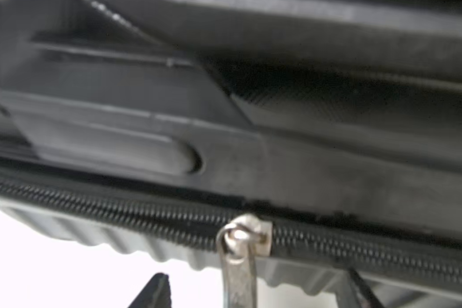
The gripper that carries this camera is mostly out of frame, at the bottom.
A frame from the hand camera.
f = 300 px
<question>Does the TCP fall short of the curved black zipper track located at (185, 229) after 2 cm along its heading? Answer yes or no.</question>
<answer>no</answer>
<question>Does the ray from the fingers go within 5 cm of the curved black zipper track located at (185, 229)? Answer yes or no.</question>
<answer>yes</answer>
